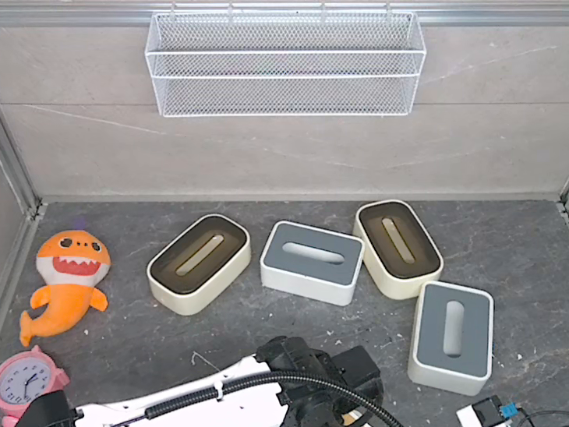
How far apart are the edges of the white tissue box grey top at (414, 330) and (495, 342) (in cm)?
13.4
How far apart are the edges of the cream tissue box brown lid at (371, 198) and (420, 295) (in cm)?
22.2
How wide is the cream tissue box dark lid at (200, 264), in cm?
15.0
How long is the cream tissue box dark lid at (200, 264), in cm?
22.2
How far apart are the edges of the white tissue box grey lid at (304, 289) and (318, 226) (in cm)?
13.5
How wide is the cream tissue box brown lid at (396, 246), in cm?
14.6
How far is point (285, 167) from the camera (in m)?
1.21
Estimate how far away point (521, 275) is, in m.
1.11
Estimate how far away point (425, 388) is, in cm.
95.6
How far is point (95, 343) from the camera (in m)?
1.01
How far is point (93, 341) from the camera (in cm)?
101.2
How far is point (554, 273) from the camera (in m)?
1.12
